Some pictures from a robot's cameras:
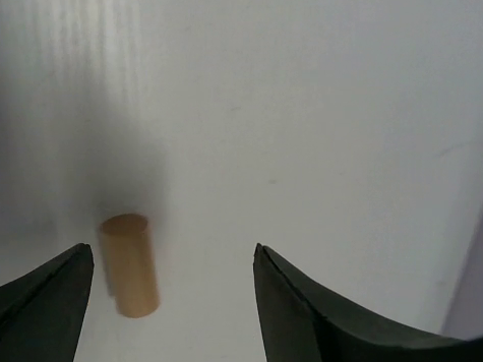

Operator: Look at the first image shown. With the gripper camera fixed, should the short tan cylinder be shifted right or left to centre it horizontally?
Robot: right
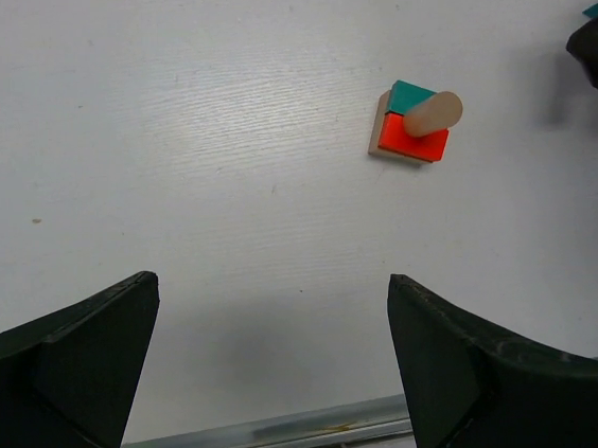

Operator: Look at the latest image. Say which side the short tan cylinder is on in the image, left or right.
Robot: right
